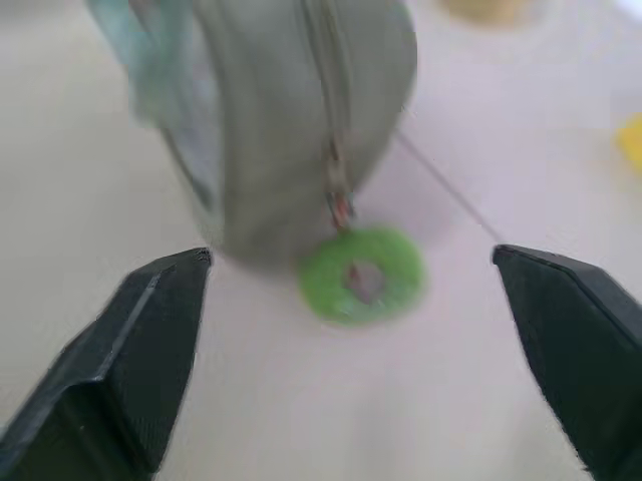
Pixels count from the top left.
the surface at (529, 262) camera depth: 3.4 in
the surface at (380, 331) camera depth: 9.5 in
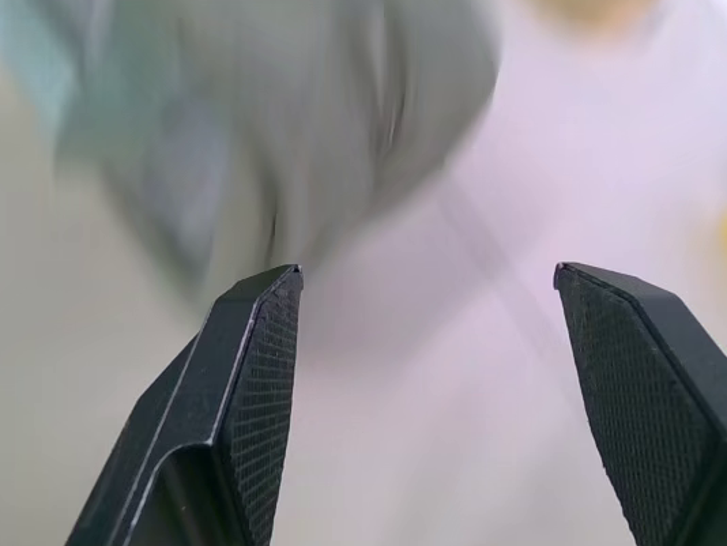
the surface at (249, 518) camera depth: 2.6 in
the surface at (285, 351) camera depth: 3.5 in
